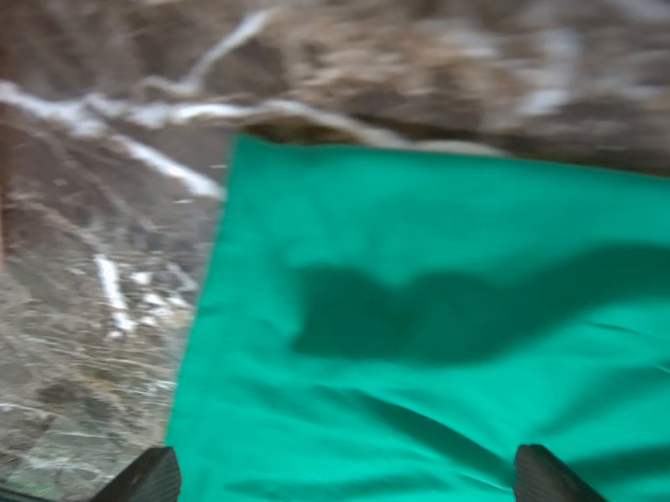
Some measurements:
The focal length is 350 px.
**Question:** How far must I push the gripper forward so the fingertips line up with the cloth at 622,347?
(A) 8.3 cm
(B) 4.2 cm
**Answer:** (B)

